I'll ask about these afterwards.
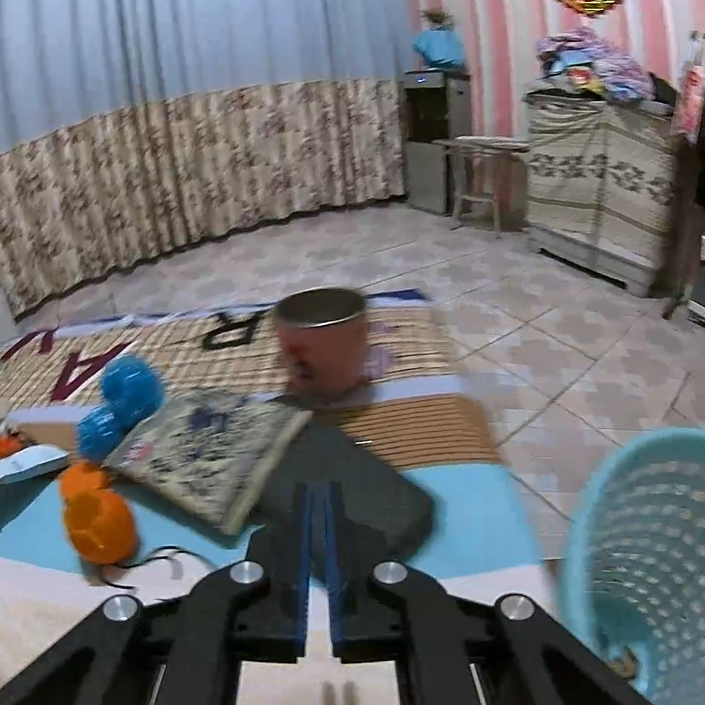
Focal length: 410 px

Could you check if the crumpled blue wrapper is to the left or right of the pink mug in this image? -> left
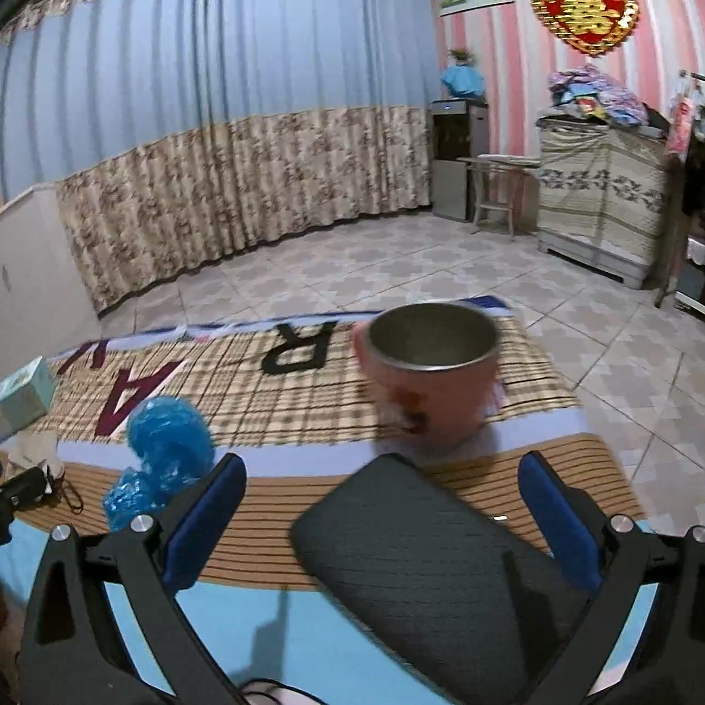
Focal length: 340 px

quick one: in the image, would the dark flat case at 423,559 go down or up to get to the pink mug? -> up
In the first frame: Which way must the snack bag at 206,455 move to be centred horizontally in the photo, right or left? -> right
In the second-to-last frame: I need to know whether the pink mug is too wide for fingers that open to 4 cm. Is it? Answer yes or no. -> Yes.
